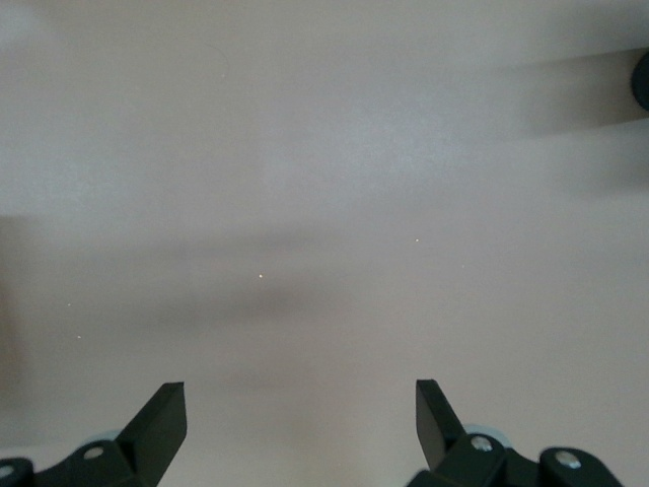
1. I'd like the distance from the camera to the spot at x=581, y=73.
about 22 in
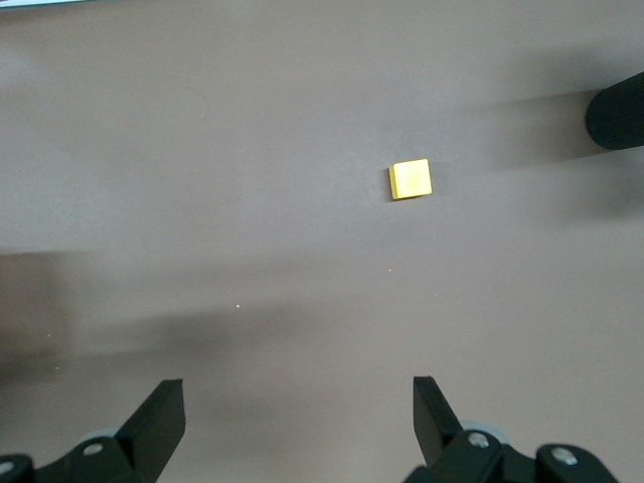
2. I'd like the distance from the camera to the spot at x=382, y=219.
about 24 in
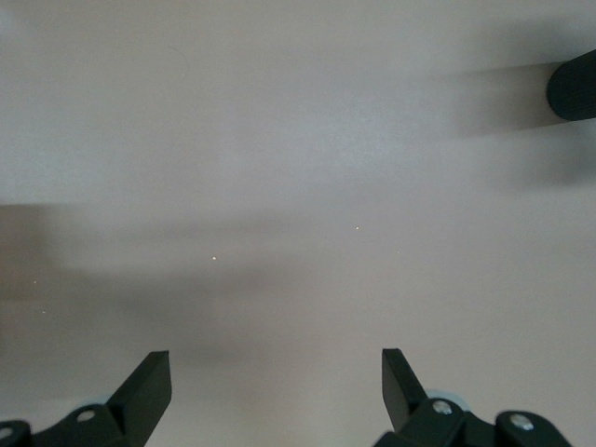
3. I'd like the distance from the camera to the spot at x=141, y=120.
about 23 in
